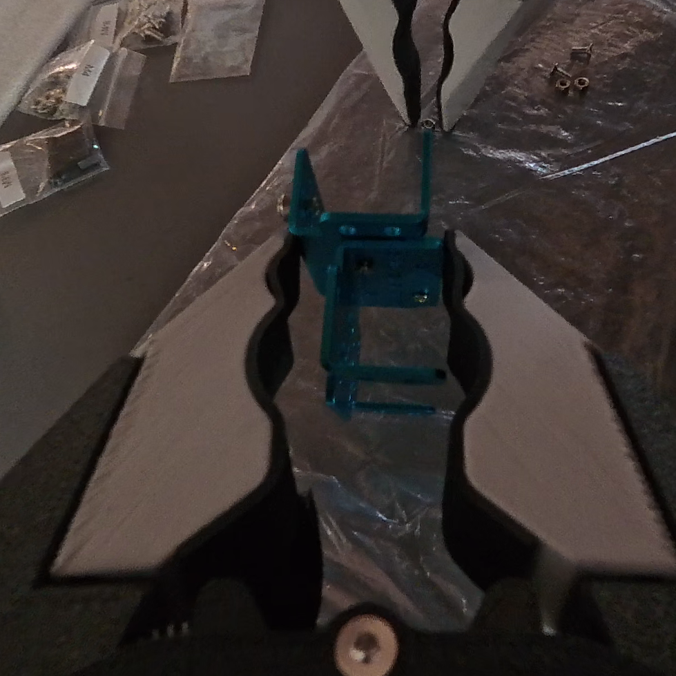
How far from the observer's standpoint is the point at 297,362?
0.19 meters

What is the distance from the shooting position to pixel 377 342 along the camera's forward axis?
189 mm

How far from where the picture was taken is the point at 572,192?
195 mm

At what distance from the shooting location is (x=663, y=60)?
207 mm

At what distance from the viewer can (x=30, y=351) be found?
21.6 cm

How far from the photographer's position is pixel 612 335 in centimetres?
17.5

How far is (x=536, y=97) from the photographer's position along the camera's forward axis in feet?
0.70

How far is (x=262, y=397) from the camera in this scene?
0.287 feet

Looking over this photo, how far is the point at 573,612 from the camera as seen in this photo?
0.217ft
